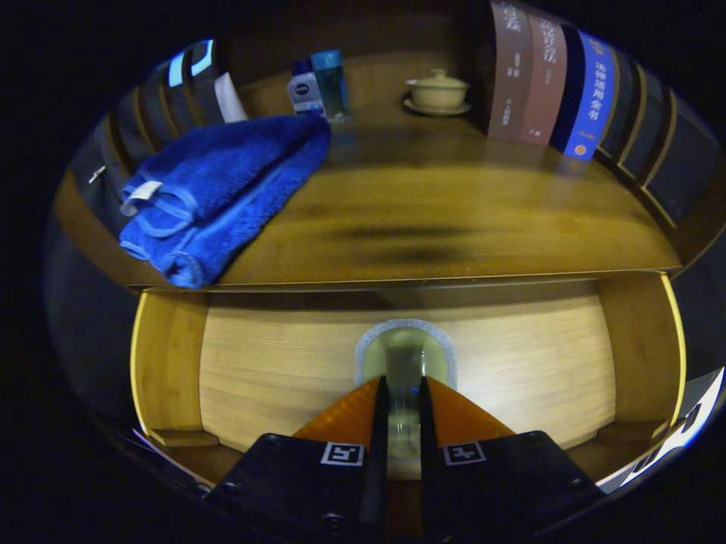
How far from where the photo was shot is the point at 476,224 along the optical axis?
0.420 feet

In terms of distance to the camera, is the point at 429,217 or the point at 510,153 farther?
the point at 510,153

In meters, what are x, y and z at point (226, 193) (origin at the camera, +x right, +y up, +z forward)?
(-0.088, 0.056, 0.131)

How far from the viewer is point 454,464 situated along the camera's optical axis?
0.047 m

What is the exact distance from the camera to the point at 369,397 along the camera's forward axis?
0.363ft

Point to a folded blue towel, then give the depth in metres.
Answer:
[218,196], 0.127 metres

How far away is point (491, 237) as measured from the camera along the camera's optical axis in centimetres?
12.0

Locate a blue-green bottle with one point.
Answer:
[330, 83]

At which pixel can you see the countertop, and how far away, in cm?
(460, 219), 13.2 cm

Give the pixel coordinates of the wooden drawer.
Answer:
[255,378]

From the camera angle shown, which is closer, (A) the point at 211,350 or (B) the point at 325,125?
(B) the point at 325,125

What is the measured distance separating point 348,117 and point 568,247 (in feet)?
1.013

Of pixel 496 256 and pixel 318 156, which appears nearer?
pixel 496 256

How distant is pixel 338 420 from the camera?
89 millimetres

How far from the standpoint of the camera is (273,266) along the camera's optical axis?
0.136 m

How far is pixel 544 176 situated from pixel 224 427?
1.318 ft

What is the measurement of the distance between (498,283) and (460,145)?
161 mm

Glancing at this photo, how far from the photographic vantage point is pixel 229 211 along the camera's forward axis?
5.50 inches

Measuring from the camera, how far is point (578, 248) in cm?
10.4

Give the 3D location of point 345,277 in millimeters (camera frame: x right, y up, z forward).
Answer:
(-9, -3, 123)

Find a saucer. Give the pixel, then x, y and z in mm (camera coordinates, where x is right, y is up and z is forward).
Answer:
(438, 111), at (77, 222, 225)

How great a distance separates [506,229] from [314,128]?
172 millimetres
